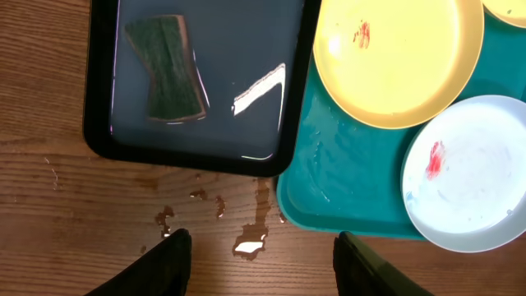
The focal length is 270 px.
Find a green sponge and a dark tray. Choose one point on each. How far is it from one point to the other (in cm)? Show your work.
Green sponge: pixel (168, 70), depth ≈ 23.6 cm
Dark tray: pixel (246, 49), depth ≈ 26.5 cm
Offset across the image ≈ 7.2 cm
Depth offset = 26.5 − 23.6 = 2.9 cm
Straight-line distance = √(offset across the image² + depth offset²) = √(7.2² + 2.9²) = 7.8 cm
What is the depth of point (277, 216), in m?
0.310
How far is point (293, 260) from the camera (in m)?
0.324
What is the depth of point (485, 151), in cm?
32.4
